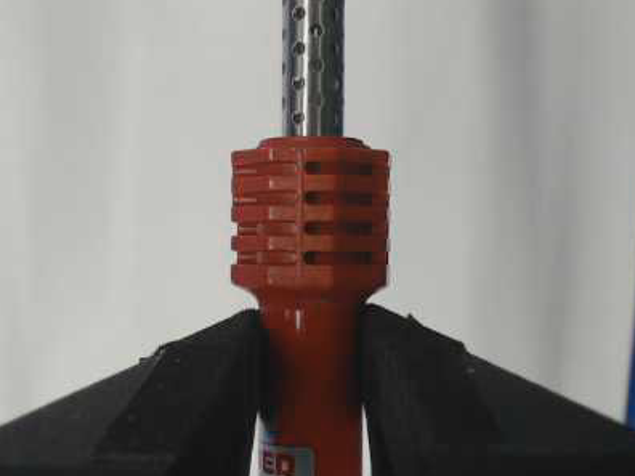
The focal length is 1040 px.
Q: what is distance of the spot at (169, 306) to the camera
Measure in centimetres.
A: 26 cm.
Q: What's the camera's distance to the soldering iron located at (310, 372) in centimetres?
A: 15 cm.
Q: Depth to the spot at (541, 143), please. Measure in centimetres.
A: 27 cm.
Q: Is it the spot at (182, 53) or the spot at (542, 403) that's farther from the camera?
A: The spot at (182, 53).
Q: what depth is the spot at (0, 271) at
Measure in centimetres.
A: 26 cm.
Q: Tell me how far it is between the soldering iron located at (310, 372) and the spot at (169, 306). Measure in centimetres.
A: 12 cm.
